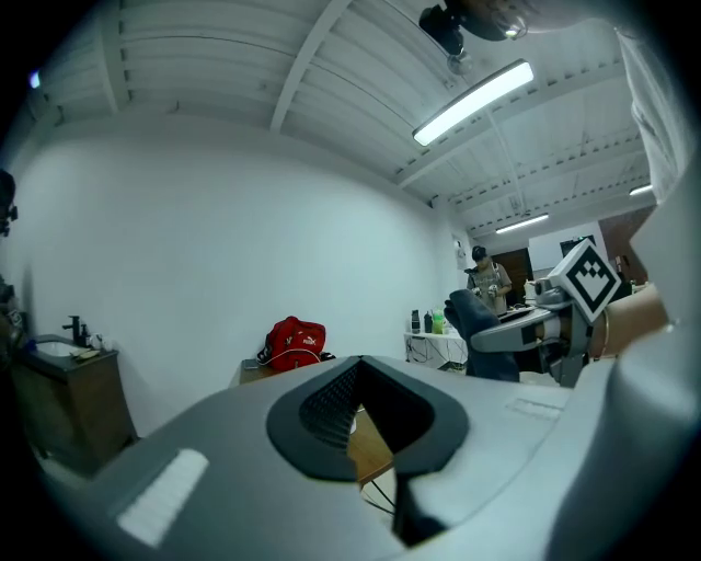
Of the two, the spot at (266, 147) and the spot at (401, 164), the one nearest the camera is the spot at (266, 147).
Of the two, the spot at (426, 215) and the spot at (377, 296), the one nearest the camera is the spot at (377, 296).
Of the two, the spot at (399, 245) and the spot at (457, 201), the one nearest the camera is the spot at (399, 245).
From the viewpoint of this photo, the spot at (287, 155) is 4.3 feet away.
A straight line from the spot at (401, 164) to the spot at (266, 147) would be 5.8 feet long.
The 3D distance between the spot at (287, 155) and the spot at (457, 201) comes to 10.5 feet.
